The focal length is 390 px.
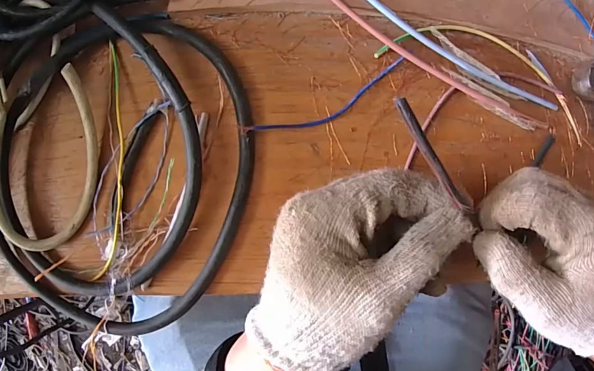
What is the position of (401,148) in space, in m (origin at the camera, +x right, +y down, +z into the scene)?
(0.068, -0.025, 0.252)

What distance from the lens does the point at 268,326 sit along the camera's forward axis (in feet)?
0.628

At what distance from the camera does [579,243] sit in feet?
0.520

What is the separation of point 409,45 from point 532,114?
10.8 cm

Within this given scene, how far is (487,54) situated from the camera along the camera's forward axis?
256mm

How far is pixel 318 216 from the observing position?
0.588 ft

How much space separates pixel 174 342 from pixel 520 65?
0.427m

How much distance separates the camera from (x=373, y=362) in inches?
14.81

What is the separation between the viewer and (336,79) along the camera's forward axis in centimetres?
25.3

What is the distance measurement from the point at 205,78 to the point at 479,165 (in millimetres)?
197

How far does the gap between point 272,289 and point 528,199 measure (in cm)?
13.8

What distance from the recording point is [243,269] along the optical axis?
24.5 centimetres

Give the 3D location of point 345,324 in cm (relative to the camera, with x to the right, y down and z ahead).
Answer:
(2.2, 6.4, 17.3)

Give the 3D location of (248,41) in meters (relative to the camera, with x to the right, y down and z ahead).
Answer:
(-0.036, -0.098, 0.253)

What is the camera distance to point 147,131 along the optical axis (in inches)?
9.60

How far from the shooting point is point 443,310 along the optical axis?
408 mm
